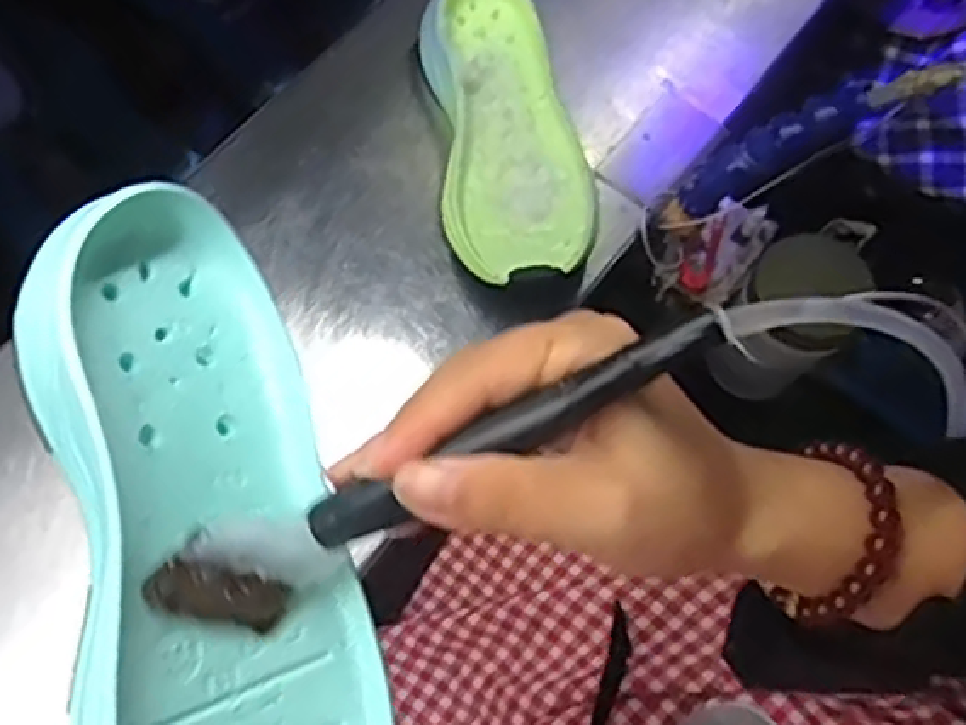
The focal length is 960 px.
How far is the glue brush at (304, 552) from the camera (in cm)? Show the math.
Edges: (143, 592), (717, 336)
True span across the line of sight ~ 16.9 cm
Span in the image = sqrt((717 - 143)**2 + (592 - 336)**2) = 628 px
Distance from the camera = focal length * true span / span in the image = 960 * 16.9 / 628 = 25.8 cm
